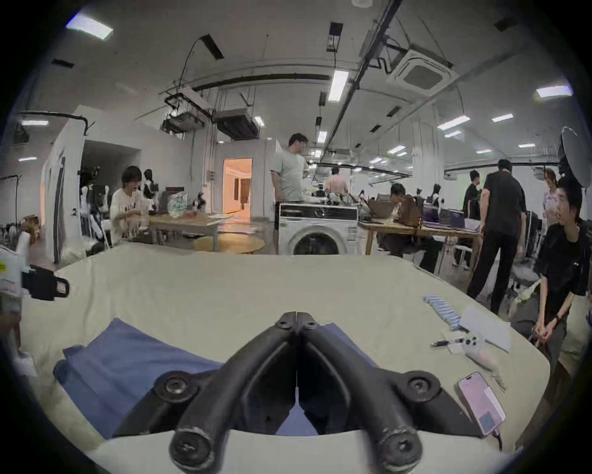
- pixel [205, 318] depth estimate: 393 millimeters
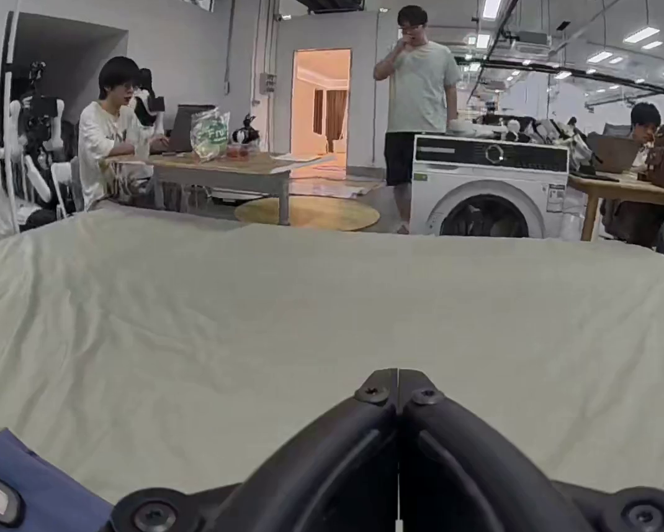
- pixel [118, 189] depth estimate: 1600 millimeters
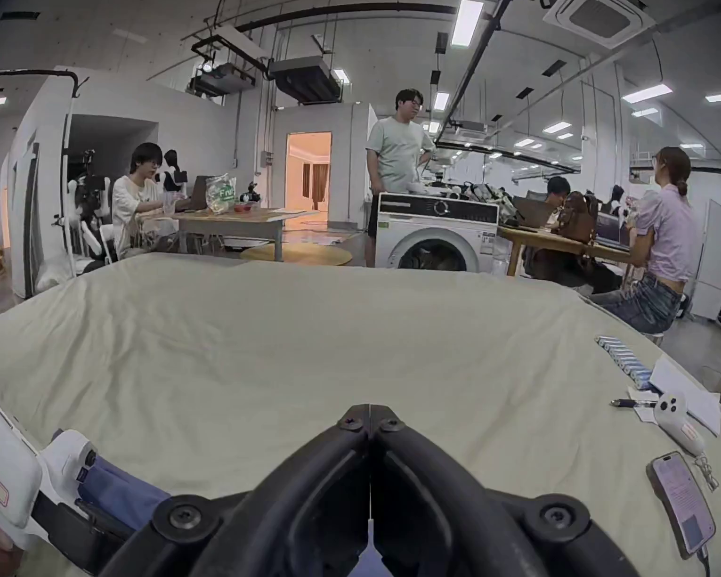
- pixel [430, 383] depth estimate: 355 millimeters
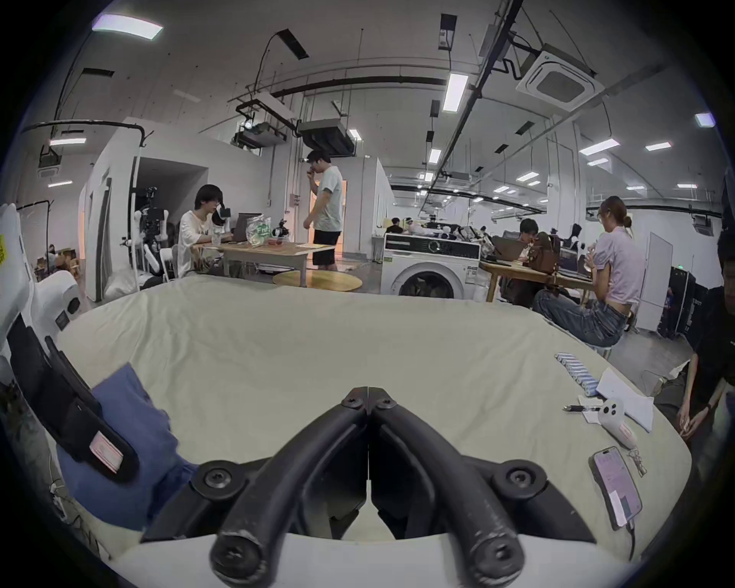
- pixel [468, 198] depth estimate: 6824 millimeters
